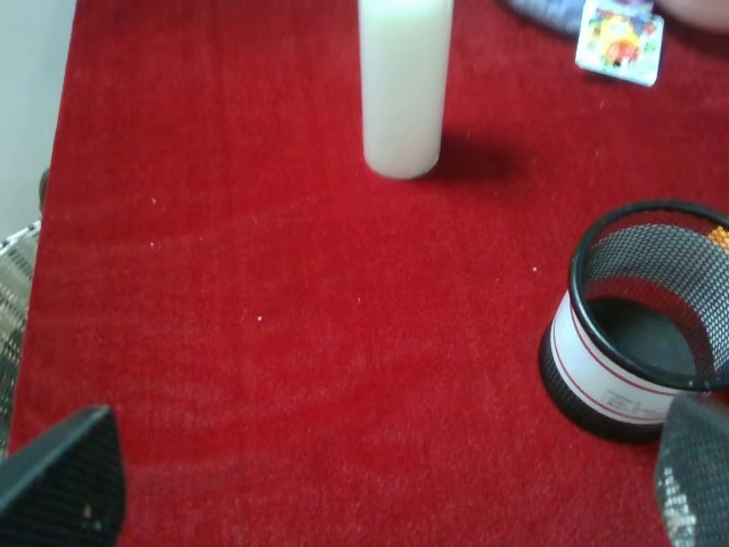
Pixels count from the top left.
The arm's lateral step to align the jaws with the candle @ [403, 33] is 14 mm to the right.
